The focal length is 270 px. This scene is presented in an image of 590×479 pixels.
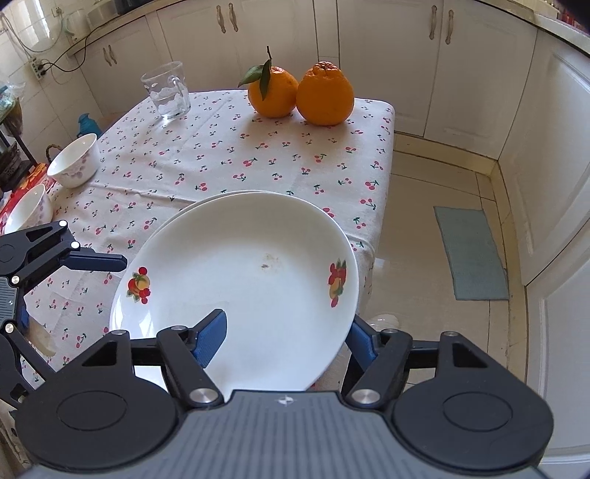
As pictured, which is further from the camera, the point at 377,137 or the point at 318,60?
the point at 318,60

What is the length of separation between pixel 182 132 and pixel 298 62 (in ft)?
2.693

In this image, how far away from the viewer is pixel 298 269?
18.2 cm

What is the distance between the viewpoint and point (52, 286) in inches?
10.04

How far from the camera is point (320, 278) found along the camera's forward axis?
169 mm

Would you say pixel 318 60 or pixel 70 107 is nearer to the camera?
pixel 318 60

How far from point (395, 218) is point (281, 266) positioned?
843 mm

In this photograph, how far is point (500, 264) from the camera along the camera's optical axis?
2.479 ft

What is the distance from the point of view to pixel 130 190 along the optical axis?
327 mm

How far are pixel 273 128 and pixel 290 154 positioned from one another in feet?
0.242

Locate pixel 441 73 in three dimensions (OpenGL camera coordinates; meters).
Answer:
(0.582, 0.667, -0.735)

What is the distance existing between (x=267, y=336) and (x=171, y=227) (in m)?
0.111

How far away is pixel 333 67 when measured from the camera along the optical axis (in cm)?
29.1

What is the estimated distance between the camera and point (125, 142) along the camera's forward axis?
0.415 metres

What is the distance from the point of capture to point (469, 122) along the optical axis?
0.844 meters

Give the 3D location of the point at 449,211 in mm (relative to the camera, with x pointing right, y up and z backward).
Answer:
(625, 159, -906)

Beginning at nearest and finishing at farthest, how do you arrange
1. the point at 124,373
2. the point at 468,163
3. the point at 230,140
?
the point at 124,373 → the point at 230,140 → the point at 468,163

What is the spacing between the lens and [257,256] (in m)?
0.197

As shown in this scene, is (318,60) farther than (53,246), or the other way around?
(318,60)

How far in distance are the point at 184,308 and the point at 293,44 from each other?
3.620 feet

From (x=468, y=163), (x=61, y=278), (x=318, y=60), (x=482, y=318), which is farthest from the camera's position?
(x=468, y=163)

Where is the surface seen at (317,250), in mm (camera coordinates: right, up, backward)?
(20, 2, -177)

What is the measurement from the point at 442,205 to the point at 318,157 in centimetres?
83.2
